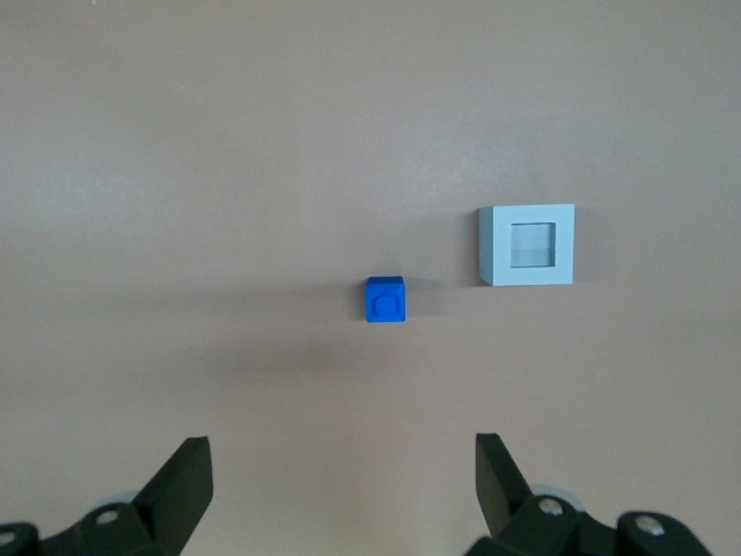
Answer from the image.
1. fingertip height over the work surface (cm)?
~43.8cm
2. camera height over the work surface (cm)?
~58.4cm
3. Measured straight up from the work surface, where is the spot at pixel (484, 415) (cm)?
~0.0cm
